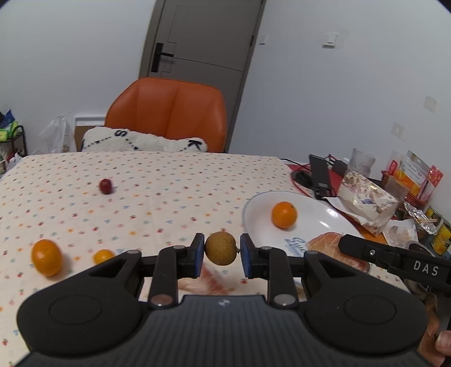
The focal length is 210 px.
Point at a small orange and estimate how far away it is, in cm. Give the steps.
Pixel: (284, 214)
Opposite edges: (284, 201), (284, 229)
Apparent size = 229 - 201 = 28 px
Physical size ≈ 4.1 cm
Distance from the camera = focal length × physical size / apparent size = 210 × 4.1 / 28 = 30.7 cm
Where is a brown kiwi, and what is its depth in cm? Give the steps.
Pixel: (221, 250)
Opposite edges: (215, 232), (227, 264)
Apparent size = √((227 - 215)² + (264 - 232)²) = 34 px
Physical size ≈ 2.5 cm
Distance from the camera = focal length × physical size / apparent size = 210 × 2.5 / 34 = 15.4 cm
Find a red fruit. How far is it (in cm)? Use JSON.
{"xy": [105, 185], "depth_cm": 29.1}
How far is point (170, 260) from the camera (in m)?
0.090
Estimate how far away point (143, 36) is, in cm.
114.4
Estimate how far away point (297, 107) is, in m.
1.142
